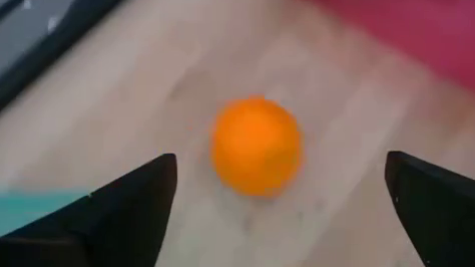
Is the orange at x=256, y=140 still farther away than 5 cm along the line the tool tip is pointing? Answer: yes
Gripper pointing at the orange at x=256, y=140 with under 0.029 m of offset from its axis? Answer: no
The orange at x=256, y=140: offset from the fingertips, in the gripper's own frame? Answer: left 0.7 cm, then down 4.4 cm, then forward 11.0 cm
